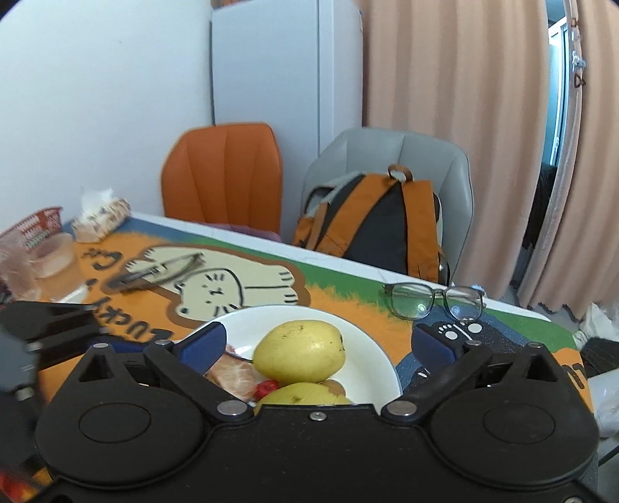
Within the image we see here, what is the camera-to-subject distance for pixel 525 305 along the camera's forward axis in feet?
4.31

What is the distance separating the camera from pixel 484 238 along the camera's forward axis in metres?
1.29

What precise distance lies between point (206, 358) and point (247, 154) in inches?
39.21

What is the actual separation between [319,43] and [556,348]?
41.18 inches

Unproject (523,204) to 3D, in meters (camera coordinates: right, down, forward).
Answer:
(0.980, -0.241, 1.106)

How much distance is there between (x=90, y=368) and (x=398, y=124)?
1440mm

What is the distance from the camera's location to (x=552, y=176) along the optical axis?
1065 mm

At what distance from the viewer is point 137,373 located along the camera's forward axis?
0.236ft

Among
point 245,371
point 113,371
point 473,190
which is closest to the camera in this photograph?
point 113,371

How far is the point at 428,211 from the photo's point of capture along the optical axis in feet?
1.98

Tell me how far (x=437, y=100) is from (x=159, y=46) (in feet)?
3.95

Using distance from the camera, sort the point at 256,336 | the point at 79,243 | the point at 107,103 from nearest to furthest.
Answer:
the point at 256,336
the point at 79,243
the point at 107,103

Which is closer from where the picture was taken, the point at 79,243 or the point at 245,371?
the point at 245,371

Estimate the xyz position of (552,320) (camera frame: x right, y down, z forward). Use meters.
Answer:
(1.364, 0.376, 1.233)

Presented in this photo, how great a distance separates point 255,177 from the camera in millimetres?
992

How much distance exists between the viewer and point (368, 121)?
1.29 meters

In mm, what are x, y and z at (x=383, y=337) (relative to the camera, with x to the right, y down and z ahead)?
(74, 93, 311)

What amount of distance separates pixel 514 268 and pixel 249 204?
4.519 ft

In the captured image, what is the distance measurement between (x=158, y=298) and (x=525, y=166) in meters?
1.45

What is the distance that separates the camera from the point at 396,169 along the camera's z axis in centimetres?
64.7

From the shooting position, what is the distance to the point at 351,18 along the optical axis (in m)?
0.89

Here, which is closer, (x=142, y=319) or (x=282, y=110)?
(x=142, y=319)

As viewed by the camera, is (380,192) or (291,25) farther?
(291,25)
